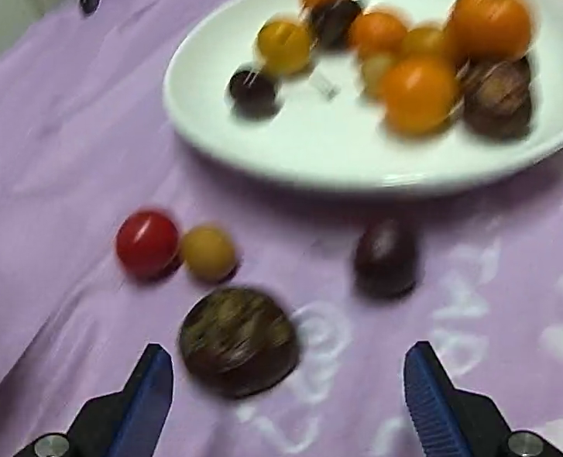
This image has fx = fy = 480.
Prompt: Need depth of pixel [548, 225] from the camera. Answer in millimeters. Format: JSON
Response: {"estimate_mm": 183}

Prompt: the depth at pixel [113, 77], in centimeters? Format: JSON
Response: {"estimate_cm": 35.8}

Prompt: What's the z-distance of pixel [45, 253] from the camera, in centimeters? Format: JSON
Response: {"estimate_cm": 24.0}

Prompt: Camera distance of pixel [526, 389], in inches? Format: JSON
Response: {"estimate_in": 5.6}

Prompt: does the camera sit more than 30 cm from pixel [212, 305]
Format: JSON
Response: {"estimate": false}

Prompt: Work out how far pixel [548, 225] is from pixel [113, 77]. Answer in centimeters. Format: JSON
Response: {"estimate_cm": 33.0}

